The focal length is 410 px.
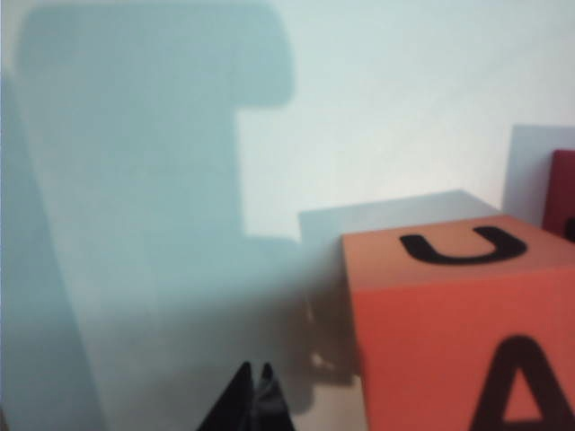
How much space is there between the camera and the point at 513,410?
8.2cm

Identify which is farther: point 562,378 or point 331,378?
point 331,378

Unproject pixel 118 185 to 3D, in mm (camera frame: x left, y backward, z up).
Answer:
(58, -135, 10)

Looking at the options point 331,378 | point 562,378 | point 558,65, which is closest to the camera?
point 562,378

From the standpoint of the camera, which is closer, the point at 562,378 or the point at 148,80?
the point at 562,378

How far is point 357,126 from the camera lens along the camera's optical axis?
4.93 inches

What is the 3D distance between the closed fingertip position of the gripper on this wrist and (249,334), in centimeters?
4.6

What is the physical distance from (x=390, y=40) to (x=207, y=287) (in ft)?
0.318

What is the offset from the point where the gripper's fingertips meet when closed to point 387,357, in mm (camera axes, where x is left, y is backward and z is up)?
(-28, 12, 9)

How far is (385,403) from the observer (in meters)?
0.085

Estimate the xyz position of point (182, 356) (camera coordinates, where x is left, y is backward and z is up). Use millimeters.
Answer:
(40, -144, -49)

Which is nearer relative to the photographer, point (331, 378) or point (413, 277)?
point (413, 277)

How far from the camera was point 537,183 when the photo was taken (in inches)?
4.87

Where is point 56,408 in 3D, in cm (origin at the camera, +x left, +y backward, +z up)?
(8.9, -15.2, -7.2)

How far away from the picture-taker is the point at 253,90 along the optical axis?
0.126 m

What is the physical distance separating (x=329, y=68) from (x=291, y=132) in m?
0.022

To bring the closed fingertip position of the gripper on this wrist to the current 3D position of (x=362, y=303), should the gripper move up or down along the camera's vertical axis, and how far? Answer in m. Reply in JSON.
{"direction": "up", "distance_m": 0.020}

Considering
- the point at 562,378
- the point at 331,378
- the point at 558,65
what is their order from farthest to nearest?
1. the point at 331,378
2. the point at 558,65
3. the point at 562,378

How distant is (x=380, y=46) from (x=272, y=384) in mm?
97

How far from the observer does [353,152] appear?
0.127 meters

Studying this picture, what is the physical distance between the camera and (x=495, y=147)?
0.403ft

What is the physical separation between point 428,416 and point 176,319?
0.090 m

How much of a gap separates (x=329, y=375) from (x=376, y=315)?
6.8cm

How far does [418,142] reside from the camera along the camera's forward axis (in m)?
0.125

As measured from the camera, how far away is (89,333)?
14.6 centimetres

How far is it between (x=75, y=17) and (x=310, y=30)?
0.073 metres

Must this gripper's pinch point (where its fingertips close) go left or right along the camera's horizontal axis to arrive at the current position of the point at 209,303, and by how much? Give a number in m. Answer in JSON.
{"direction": "left", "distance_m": 0.020}
